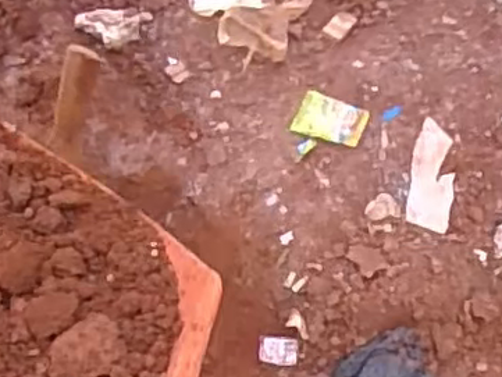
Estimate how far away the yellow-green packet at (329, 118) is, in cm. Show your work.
Edges: (297, 109), (362, 134)
Actual size ≈ 12.0 cm
Apparent size = √((362 - 297)² + (134 - 109)²) = 70 px
Focal length ≈ 870 px
Distance from the camera = focal length × actual size / apparent size = 870 × 12.0 / 70 = 149.1 cm
